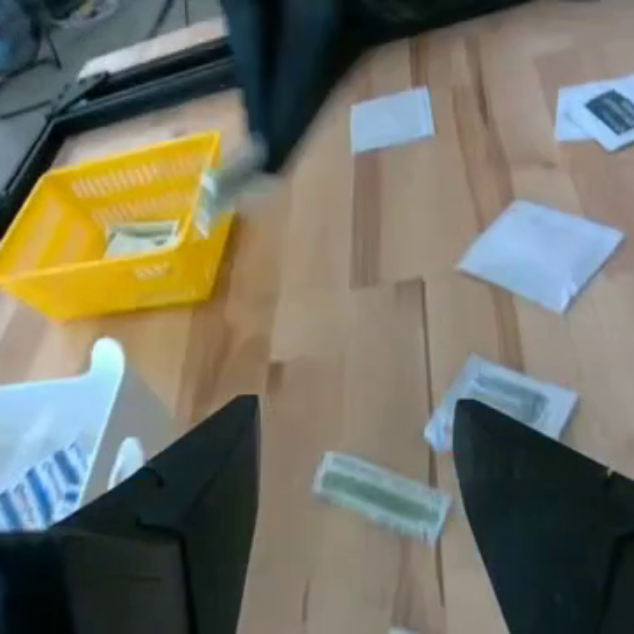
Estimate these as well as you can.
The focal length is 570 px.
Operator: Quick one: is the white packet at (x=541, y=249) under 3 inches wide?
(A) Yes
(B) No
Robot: A
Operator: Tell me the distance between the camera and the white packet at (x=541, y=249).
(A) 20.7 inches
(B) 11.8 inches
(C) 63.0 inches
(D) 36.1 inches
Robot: B
